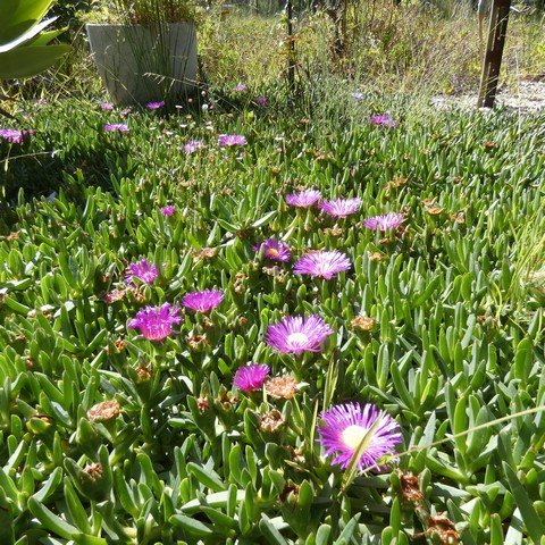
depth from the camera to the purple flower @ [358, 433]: 599 mm
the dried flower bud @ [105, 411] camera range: 621 mm
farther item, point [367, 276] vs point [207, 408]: point [367, 276]
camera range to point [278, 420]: 591 mm
